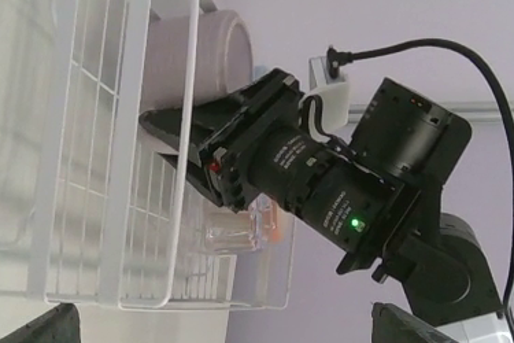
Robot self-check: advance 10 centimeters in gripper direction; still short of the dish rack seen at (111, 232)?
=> yes
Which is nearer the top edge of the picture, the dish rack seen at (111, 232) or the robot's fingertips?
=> the dish rack seen at (111, 232)
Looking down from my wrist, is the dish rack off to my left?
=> yes
